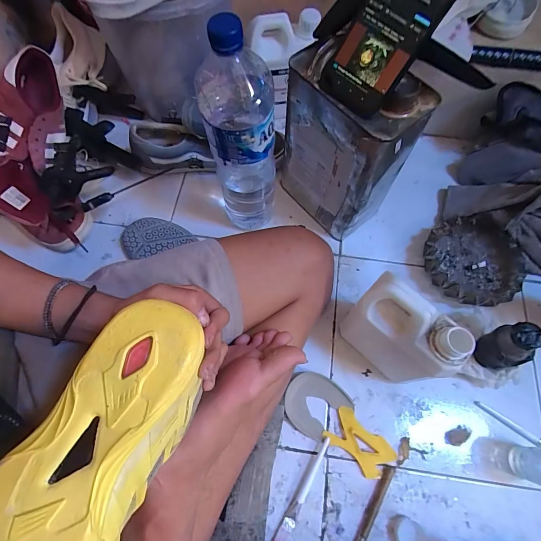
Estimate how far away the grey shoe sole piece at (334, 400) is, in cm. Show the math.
Endpoints: (300, 372), (318, 442)
Physical size ≈ 10.0 cm
Apparent size = √((318 - 300)² + (442 - 372)²) = 72 px
Focal length ≈ 330 px
Distance from the camera = focal length · physical size / apparent size = 330 · 10.0 / 72 = 45.8 cm
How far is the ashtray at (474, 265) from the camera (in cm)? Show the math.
Endpoints: (423, 259), (523, 259)
Physical size ≈ 16.1 cm
Apparent size = 523 - 423 = 100 px
Distance from the camera = focal length · physical size / apparent size = 330 · 16.1 / 100 = 53.1 cm
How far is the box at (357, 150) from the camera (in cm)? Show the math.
Endpoints: (409, 72), (319, 224)
Physical size ≈ 26.1 cm
Apparent size = √((409 - 319)² + (224 - 72)²) = 177 px
Distance from the camera = focal length · physical size / apparent size = 330 · 26.1 / 177 = 48.7 cm
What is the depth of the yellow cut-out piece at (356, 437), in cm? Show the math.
Endpoints: (338, 408), (396, 462)
Physical size ≈ 10.7 cm
Apparent size = √((396 - 338)² + (462 - 408)²) = 79 px
Distance from the camera = focal length · physical size / apparent size = 330 · 10.7 / 79 = 44.7 cm
